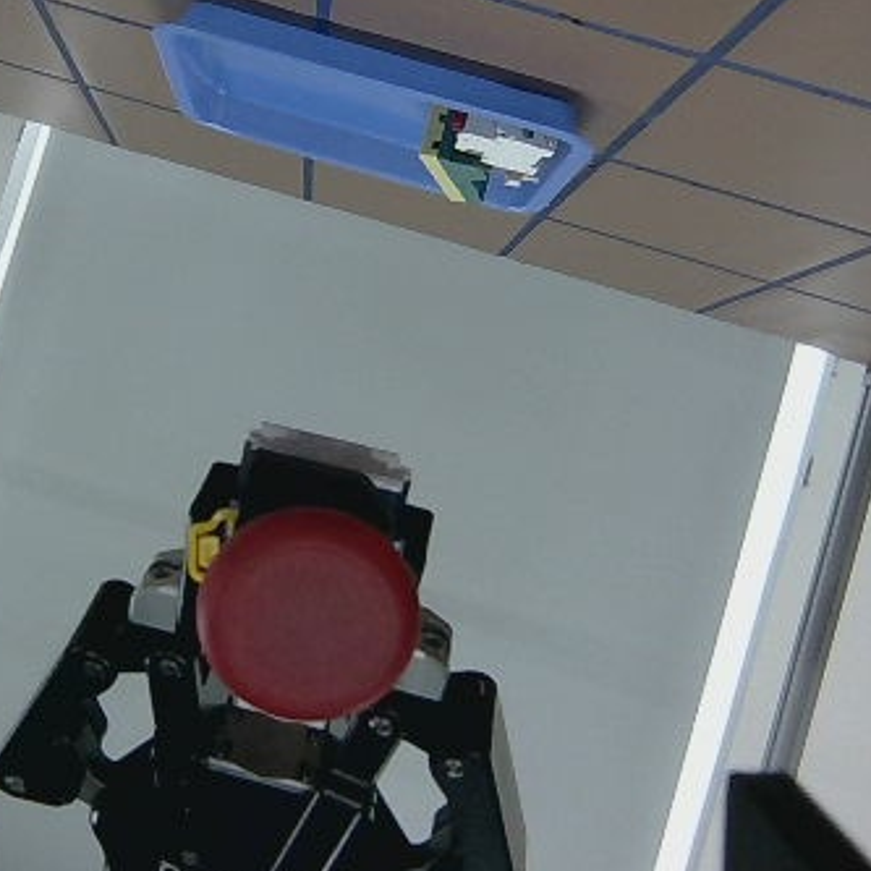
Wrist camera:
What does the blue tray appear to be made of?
It appears to be made of plastic.
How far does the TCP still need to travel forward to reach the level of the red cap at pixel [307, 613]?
0.057m
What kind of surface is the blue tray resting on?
It is resting on a brownish tiled surface with dark lines between the tiles.
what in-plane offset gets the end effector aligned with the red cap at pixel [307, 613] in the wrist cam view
left 0.003m, up 0.008m
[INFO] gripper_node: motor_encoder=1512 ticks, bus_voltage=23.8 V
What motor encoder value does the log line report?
The log line reports a motor encoder value of 1512 ticks.
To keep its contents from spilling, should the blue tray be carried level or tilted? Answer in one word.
Level
